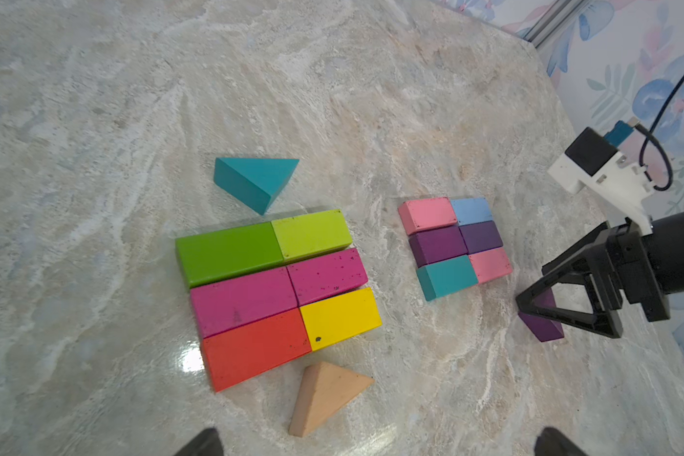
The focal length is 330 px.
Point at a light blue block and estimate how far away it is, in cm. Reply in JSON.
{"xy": [253, 179], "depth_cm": 22.5}
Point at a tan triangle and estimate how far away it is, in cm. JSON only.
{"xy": [331, 384], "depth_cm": 20.5}
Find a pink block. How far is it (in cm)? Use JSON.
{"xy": [233, 303], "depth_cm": 20.5}
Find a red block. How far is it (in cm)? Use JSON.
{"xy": [243, 352], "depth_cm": 19.9}
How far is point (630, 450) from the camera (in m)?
0.385
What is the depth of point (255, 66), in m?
0.294
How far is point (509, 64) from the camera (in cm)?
58.0
